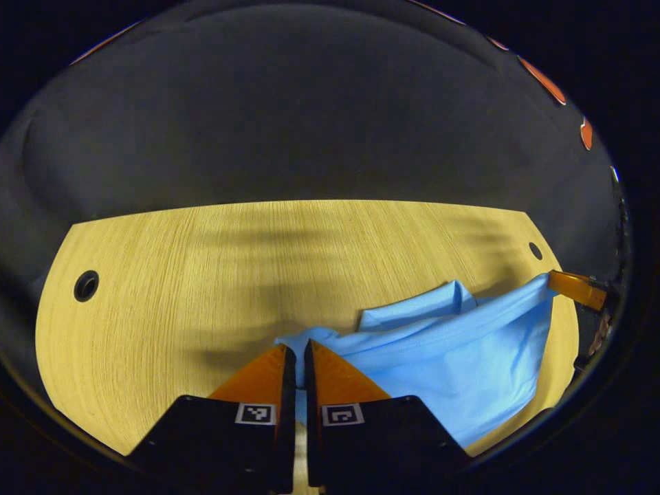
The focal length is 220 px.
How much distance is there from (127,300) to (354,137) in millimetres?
347

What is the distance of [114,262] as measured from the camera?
19.4cm

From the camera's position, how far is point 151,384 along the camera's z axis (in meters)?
0.120

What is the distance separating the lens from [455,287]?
250 mm

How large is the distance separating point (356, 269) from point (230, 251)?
150mm

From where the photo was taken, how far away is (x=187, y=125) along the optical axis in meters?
0.160

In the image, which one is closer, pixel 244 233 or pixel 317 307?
pixel 317 307

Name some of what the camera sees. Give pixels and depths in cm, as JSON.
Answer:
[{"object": "wooden table", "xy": [169, 275], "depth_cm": 20.4}, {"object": "collar", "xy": [416, 309], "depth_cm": 22.7}, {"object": "shirt", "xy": [445, 371], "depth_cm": 17.5}]

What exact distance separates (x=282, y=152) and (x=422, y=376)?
311 millimetres

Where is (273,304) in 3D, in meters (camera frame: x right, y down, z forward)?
(-0.056, 0.065, 0.209)

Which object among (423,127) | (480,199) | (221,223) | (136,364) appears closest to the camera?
(136,364)

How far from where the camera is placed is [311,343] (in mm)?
136

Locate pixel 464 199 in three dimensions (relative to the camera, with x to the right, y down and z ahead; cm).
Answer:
(26.8, -10.6, 36.7)

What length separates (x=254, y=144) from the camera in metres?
0.210

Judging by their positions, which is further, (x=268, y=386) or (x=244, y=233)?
(x=244, y=233)

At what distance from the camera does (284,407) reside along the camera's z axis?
0.067 m

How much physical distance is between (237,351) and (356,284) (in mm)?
146

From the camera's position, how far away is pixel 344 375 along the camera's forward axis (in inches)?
3.90
